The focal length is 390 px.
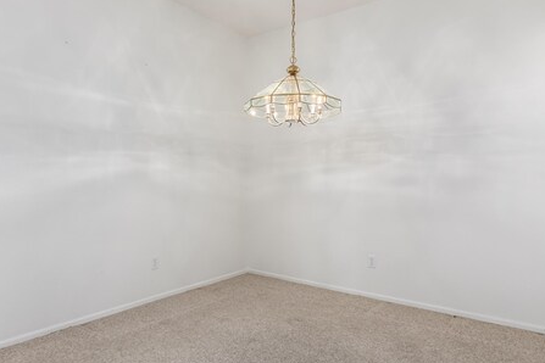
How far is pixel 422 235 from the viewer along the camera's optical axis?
3.62 metres

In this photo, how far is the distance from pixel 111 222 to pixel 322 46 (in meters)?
2.78

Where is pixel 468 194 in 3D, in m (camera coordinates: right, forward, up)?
(1.65, 3.40, -0.11)

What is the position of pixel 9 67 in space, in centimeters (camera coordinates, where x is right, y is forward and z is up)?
(-183, 259, 79)

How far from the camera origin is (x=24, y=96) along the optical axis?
8.81 feet

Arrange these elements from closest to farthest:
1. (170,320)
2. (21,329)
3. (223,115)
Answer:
(21,329) < (170,320) < (223,115)

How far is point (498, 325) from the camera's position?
3.24 m

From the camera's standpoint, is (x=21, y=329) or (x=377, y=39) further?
(x=377, y=39)

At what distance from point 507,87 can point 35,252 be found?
12.6ft

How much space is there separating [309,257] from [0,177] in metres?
2.98

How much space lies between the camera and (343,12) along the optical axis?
4.06 meters

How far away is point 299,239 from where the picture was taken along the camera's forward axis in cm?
437

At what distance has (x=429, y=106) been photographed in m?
3.58

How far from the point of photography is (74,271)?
300 cm

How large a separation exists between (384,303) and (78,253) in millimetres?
2738

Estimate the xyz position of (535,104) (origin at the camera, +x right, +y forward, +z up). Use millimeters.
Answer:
(2018, 3137, 597)

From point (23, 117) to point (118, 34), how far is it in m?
1.12

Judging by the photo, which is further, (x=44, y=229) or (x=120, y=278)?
(x=120, y=278)

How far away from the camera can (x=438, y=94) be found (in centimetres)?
354

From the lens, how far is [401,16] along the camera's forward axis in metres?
3.73

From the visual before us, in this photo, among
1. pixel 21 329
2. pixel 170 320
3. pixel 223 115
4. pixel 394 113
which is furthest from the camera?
pixel 223 115

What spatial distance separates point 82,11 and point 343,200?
2.92 meters

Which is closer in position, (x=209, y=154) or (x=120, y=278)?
(x=120, y=278)
